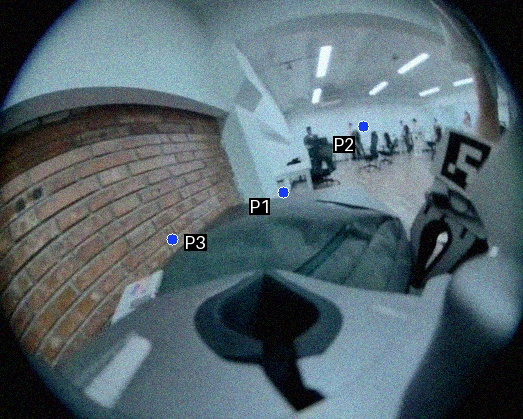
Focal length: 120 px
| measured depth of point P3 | 45.0 cm. |
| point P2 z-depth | 352.2 cm. |
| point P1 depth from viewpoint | 223.1 cm. |
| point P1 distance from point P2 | 495.8 cm. |
